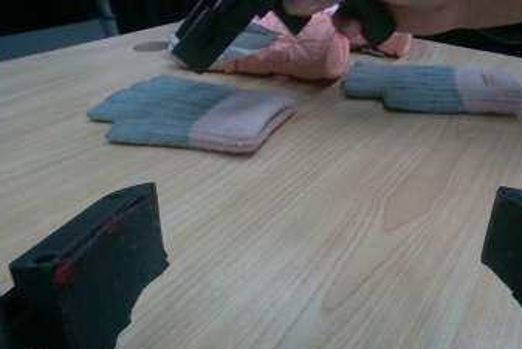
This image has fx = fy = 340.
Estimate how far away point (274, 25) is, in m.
0.360
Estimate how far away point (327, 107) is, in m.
0.296
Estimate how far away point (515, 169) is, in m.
0.224
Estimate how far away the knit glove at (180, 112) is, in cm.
28.5
